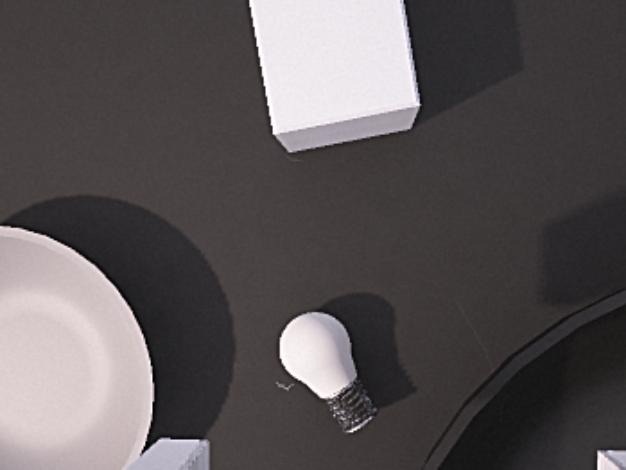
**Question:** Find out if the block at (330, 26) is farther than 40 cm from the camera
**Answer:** no

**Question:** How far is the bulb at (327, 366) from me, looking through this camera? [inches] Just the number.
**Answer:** 7.3

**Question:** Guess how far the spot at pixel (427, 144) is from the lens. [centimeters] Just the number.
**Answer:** 20.6

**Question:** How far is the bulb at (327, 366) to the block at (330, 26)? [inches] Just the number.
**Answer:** 3.9

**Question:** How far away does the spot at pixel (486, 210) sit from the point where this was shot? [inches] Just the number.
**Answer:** 8.0

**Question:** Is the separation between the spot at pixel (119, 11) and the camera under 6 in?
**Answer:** no

